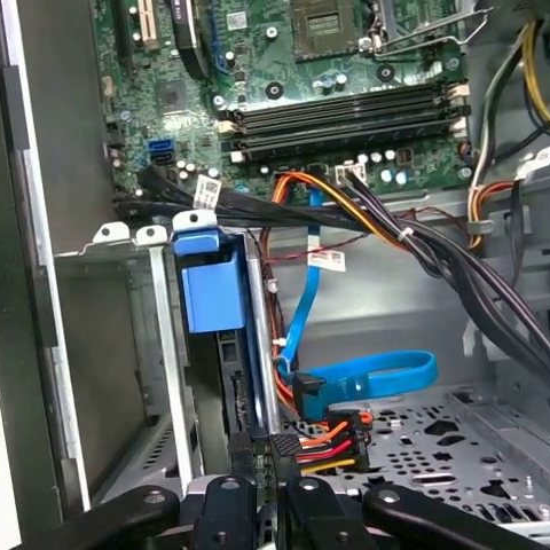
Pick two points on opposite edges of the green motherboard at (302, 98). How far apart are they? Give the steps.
Real size ≈ 24.1 cm
Opposite edges: (103, 98), (464, 98)
Size in pixels = 464 - 103 = 361 px
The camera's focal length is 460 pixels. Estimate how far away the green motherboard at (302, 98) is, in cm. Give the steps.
Depth = focal length · real size / size in pixels = 460 · 24.1 / 361 = 30.7 cm
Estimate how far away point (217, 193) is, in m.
0.246
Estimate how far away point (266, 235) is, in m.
0.265
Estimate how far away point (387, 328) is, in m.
0.329
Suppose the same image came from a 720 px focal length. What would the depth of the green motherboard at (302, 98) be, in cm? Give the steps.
Depth = focal length · real size / size in pixels = 720 · 24.1 / 361 = 48.1 cm
